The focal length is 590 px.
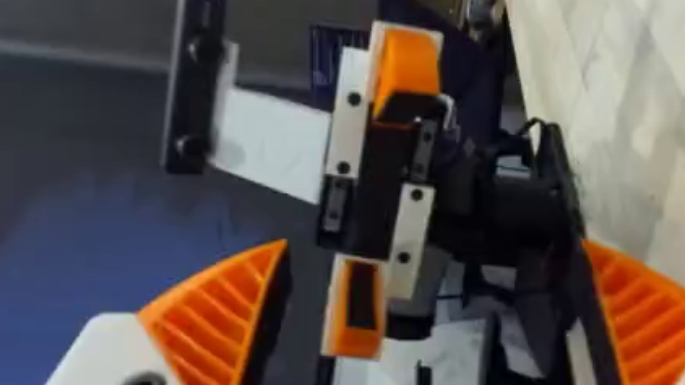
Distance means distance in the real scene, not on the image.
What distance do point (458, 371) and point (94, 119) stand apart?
2.195m

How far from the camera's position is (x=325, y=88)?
2102 mm

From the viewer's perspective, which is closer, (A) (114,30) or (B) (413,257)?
(B) (413,257)

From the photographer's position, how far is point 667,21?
0.349 metres

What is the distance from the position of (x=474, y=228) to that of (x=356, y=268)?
0.158 meters

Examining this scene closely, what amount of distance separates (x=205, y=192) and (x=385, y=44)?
2.611 m

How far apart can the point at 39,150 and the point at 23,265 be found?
0.614m

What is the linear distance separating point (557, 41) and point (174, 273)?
87.71 inches

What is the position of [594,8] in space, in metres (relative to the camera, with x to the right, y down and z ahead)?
(0.212, -0.155, 0.485)

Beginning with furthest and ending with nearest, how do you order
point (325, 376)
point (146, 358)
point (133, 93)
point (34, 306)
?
point (133, 93) > point (34, 306) > point (325, 376) > point (146, 358)

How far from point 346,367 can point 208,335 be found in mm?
1831

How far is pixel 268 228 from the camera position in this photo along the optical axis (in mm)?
2724

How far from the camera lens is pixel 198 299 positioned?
0.149 metres

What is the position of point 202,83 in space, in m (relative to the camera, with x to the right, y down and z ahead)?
(-0.090, -0.071, 0.407)

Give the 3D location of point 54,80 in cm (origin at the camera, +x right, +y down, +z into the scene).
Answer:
(-141.3, -55.1, 317.9)

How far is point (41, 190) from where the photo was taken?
9.094 ft

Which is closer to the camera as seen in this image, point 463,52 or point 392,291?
point 392,291

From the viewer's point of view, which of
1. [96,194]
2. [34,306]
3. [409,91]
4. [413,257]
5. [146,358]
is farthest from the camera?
[96,194]

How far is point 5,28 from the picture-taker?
3223 millimetres

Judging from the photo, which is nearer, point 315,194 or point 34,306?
point 315,194

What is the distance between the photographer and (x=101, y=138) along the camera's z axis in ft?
9.787

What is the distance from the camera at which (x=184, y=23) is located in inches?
15.78

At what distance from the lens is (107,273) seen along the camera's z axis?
8.349 ft
